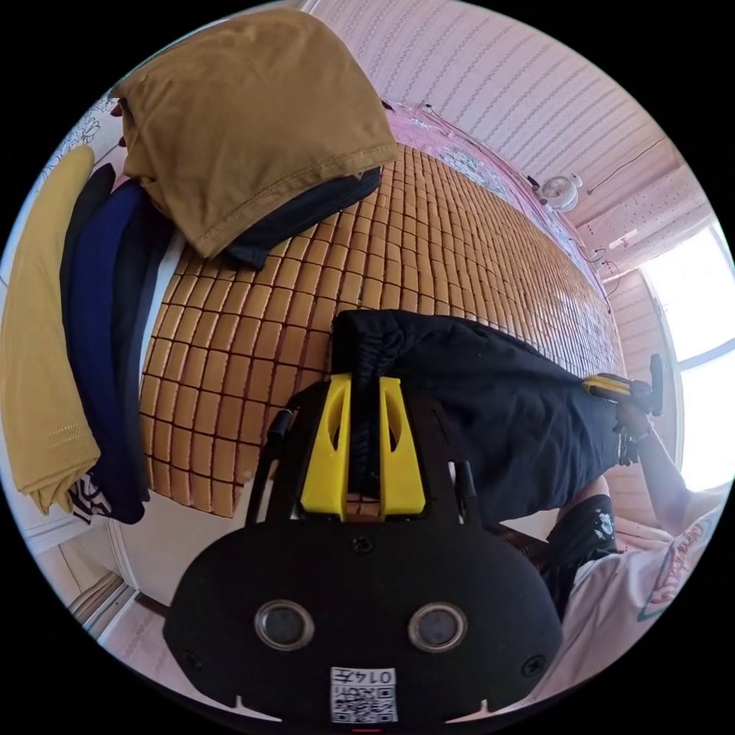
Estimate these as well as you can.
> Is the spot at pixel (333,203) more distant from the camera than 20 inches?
no
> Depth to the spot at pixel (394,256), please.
approximately 11 inches
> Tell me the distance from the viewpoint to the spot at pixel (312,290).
approximately 9 inches
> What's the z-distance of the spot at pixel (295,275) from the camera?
approximately 9 inches
